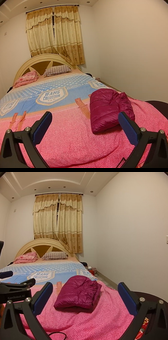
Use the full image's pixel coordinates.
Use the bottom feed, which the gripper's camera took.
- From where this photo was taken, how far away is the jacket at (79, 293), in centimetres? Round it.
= 33
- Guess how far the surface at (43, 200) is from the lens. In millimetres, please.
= 1770
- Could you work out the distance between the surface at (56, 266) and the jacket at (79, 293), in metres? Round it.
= 0.92
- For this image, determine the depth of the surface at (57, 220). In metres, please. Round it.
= 2.01
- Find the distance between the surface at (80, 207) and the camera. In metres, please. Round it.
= 2.17
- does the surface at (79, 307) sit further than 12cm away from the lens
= yes
